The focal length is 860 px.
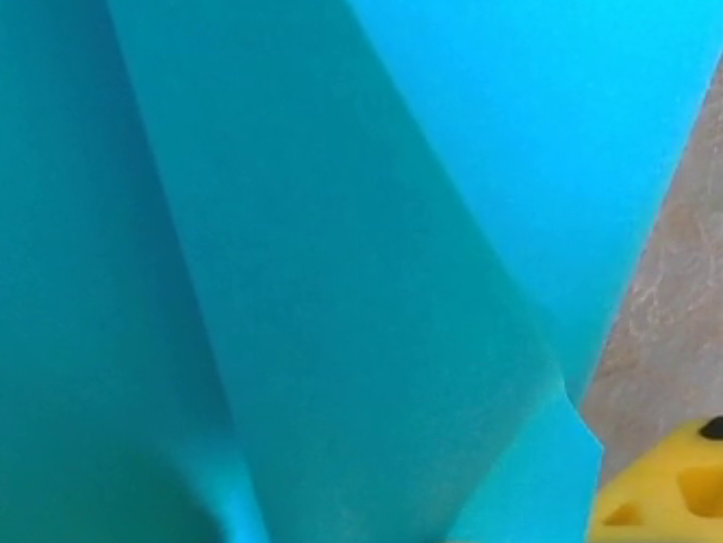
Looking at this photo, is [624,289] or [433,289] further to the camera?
[624,289]

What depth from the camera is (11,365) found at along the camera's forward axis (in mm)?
62

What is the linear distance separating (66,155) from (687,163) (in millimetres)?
88

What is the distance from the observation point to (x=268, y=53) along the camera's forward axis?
63 mm

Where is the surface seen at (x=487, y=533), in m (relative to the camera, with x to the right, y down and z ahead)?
(0.015, 0.032, 0.105)

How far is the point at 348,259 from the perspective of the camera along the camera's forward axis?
0.252 feet

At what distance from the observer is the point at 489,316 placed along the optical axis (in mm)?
94

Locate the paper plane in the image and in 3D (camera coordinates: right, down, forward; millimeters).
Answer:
(346,177), at (-1, -8, 73)

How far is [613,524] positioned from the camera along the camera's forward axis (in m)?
0.127

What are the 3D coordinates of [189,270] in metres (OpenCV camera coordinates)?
(-0.014, 0.000, 0.068)

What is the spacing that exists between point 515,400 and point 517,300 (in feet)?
0.045

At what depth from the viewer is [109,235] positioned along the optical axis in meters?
0.062

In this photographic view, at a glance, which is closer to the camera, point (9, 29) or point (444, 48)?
point (9, 29)

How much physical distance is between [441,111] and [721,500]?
8.7 cm

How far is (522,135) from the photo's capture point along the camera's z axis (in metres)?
0.087

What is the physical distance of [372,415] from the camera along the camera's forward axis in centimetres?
8.7

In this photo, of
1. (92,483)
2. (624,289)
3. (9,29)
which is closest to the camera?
(9,29)

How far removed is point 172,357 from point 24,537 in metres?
0.020
